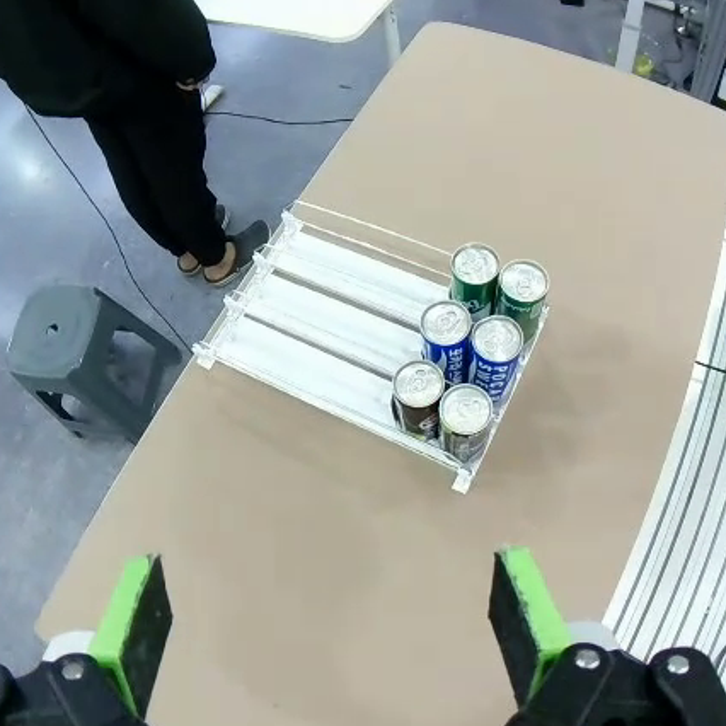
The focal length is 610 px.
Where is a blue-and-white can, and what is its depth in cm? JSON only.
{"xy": [443, 324], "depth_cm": 60.2}
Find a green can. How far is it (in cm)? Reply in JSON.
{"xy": [524, 278], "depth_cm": 60.6}
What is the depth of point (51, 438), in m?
1.81
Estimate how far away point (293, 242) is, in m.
0.84
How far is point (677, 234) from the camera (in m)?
0.75
